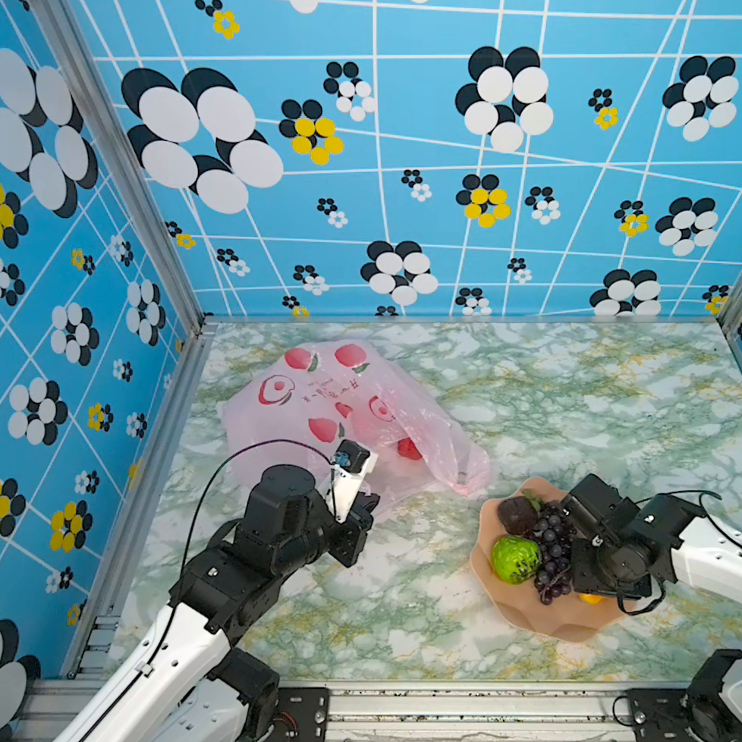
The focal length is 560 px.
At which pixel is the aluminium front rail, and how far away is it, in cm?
(421, 740), 73.9 cm
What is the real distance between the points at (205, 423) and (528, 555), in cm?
64.2
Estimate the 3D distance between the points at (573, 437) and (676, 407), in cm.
21.8
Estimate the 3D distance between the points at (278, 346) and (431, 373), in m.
0.33
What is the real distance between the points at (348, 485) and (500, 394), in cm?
50.9
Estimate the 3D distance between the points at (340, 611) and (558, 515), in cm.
36.4
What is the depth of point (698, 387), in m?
1.11
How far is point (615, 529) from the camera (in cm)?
64.9
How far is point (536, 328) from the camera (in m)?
1.22
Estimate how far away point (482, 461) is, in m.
0.95
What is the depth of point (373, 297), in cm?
122.5
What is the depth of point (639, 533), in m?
0.59
